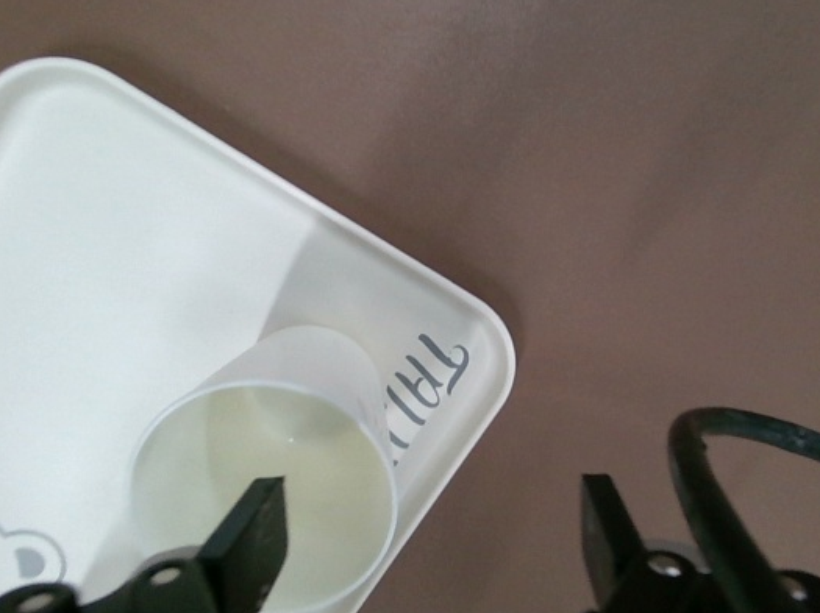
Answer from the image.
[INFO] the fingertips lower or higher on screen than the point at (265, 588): Higher.
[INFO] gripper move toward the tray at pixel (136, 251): 119 mm to the left, 60 mm up and 78 mm forward.
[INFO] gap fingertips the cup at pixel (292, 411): 106 mm.
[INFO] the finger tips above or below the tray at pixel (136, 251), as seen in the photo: Below.
